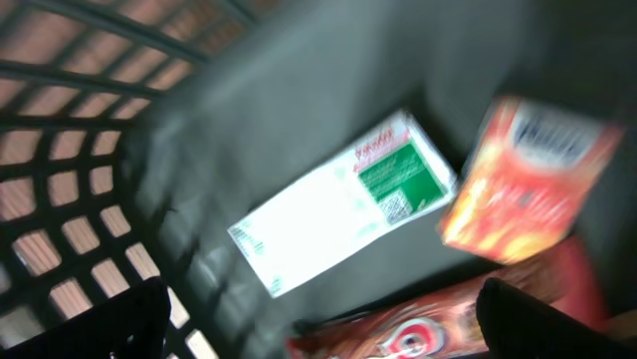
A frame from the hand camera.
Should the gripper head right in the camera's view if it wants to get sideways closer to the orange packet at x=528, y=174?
yes
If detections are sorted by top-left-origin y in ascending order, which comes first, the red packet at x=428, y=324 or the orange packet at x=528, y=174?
the orange packet
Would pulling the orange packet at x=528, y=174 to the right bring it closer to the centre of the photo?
no
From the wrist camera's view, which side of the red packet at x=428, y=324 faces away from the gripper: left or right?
right
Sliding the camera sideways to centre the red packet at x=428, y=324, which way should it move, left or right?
right
